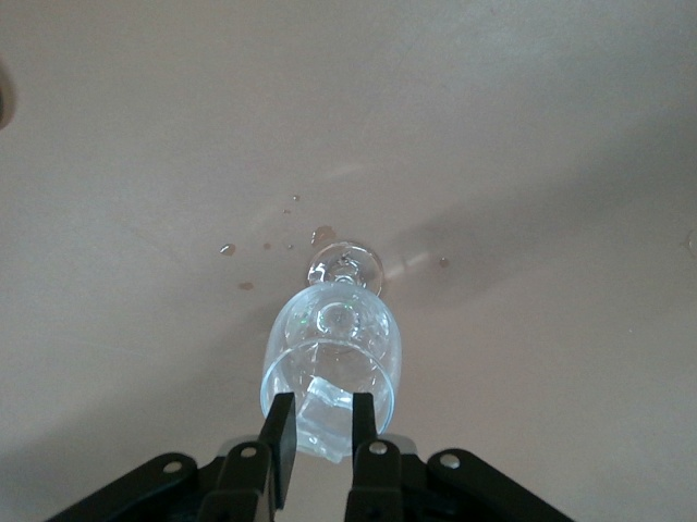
How much distance separates the camera from point 435,275, in cm? Tell me briefly.
Answer: Roughly 38.5 cm from the viewpoint.
What's the distance between point 1,245 and point 435,275, in cm? Tell me briefly.
Answer: 40.8 cm or so.
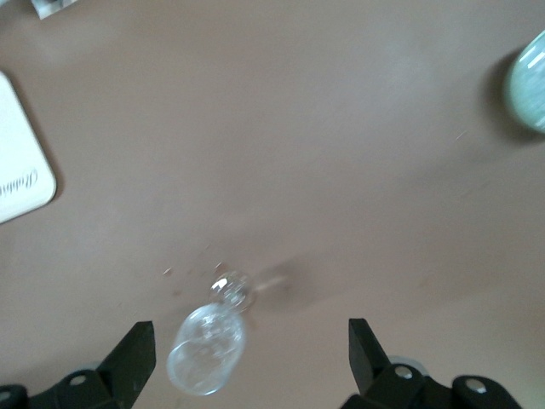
How much distance separates the camera from point 274,20, in cm? Tell me briefly.
Answer: Roughly 47.2 cm from the viewpoint.
What's the distance between point 208,183 and point 482,21, in cm? Tell me briefly.
Answer: 45.3 cm or so.
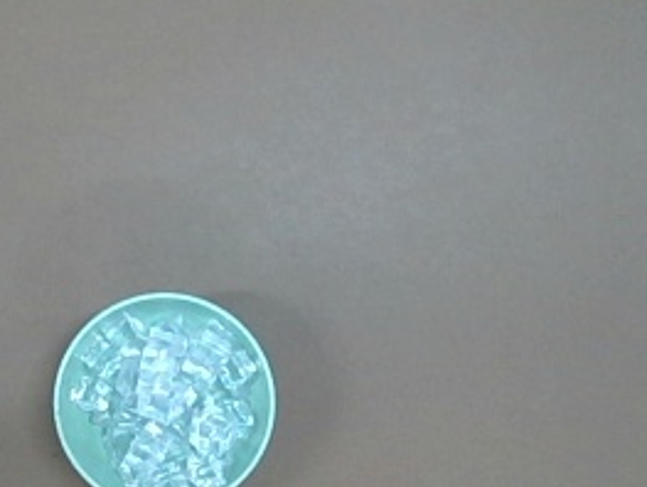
How much distance separates the camera from point 111,439, in cm? Tell me briefly.
Answer: Roughly 57.9 cm from the viewpoint.
What's the distance between point 65,239 and point 498,461, in cm? Tell me briefly.
Answer: 32.4 cm or so.
